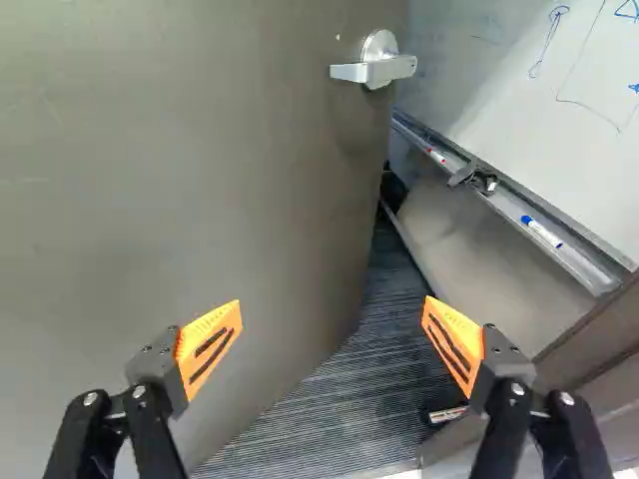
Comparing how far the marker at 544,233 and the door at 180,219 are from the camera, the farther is the marker.
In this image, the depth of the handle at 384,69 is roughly 35 cm.
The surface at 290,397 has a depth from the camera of 91 cm.
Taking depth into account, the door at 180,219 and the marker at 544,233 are 79 cm apart.
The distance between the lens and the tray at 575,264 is 52 cm.
